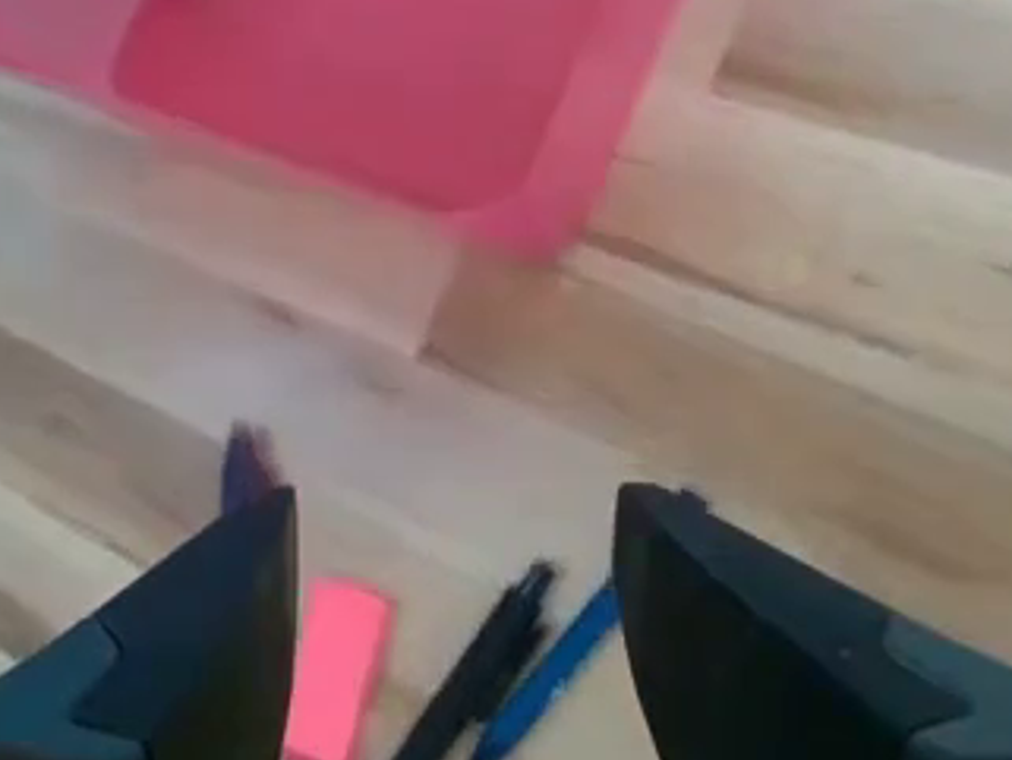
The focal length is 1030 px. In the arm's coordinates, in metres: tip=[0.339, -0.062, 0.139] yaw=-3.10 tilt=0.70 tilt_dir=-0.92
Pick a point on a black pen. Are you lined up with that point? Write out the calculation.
Black pen: at (430, 748)
Spot straight below the gripper: (687, 547)
Offset right in the image ≈ -0.062 m
Offset up in the image ≈ -0.048 m
Image right, in the arm's axes = (cos(yaw), sin(yaw)) = (cos(-3.10), sin(-3.10)) = (-0.999, -0.042)
Image up, in the arm's axes = (-sin(yaw), cos(yaw)) = (0.042, -0.999)
Move = offset right × image right + offset up × image up = -0.062 × (-0.999, -0.042) + (-0.048) × (0.042, -0.999) = (0.060, 0.051) m
Goal = tip + move = (0.339, -0.062) + (0.060, 0.051) = (0.399, -0.011) m
Distance to move = √(0.060² + 0.051²) = 0.079 m
Lined up (within 0.02 m)? 0.079 ≥ 0.02, so no
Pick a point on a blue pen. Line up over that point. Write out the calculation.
Blue pen: at (543, 676)
Spot straight below the gripper: (687, 547)
Offset right in the image ≈ -0.034 m
Offset up in the image ≈ -0.031 m
Image right, in the arm's axes = (cos(yaw), sin(yaw)) = (cos(-3.10), sin(-3.10)) = (-0.999, -0.042)
Image up, in the arm's axes = (-sin(yaw), cos(yaw)) = (0.042, -0.999)
Move = offset right × image right + offset up × image up = -0.034 × (-0.999, -0.042) + (-0.031) × (0.042, -0.999) = (0.033, 0.032) m
Goal = tip + move = (0.339, -0.062) + (0.033, 0.032) = (0.372, -0.030) m
Distance to move = √(0.033² + 0.032²) = 0.046 m
Already lined up (within 0.02 m)? 0.046 ≥ 0.02, so no
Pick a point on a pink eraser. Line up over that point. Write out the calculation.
Pink eraser: at (338, 673)
Spot straight below the gripper: (687, 547)
Offset right in the image ≈ -0.087 m
Offset up in the image ≈ -0.031 m
Image right, in the arm's axes = (cos(yaw), sin(yaw)) = (cos(-3.10), sin(-3.10)) = (-0.999, -0.042)
Image up, in the arm's axes = (-sin(yaw), cos(yaw)) = (0.042, -0.999)
Move = offset right × image right + offset up × image up = -0.087 × (-0.999, -0.042) + (-0.031) × (0.042, -0.999) = (0.086, 0.035) m
Goal = tip + move = (0.339, -0.062) + (0.086, 0.035) = (0.425, -0.027) m
Distance to move = √(0.086² + 0.035²) = 0.093 m
Already lined up (within 0.02 m)? 0.093 ≥ 0.02, so no
